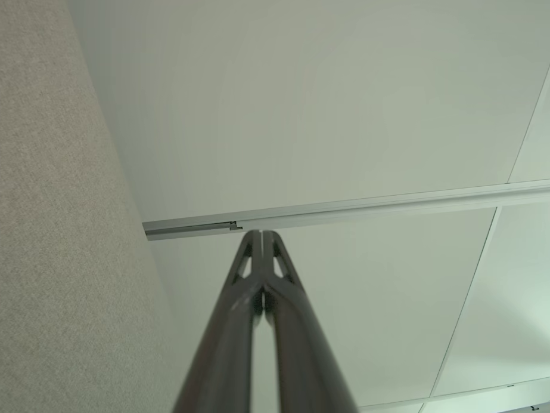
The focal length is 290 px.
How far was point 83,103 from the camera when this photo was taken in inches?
12.27

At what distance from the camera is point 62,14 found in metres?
0.302

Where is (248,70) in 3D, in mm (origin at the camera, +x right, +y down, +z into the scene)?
(-55, -281, 606)

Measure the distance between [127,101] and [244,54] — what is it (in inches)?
10.27

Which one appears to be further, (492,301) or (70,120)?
(492,301)

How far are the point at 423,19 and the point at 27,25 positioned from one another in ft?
2.159

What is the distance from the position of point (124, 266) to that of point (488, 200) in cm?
91.2

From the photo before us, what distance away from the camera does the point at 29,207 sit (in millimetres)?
204

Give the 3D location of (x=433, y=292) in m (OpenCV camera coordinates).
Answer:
(0.535, 0.289, 0.978)

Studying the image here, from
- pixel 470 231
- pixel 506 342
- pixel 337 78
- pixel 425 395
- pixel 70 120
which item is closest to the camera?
pixel 70 120

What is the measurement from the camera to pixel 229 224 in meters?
0.801

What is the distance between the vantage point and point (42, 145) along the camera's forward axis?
0.746ft

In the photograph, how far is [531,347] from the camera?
1207 mm

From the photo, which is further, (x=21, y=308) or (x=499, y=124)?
(x=499, y=124)

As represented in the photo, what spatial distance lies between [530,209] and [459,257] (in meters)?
0.239

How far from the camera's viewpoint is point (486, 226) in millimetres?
867

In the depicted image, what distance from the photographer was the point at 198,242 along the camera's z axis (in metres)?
0.812

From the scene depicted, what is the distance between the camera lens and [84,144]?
298 mm

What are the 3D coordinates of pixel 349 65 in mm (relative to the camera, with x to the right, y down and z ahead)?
(156, -296, 622)

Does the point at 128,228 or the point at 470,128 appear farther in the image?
the point at 470,128

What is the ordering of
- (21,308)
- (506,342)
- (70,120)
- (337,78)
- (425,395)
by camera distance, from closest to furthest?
(21,308)
(70,120)
(337,78)
(506,342)
(425,395)

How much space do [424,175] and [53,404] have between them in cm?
82.1

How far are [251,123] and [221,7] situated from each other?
223 millimetres
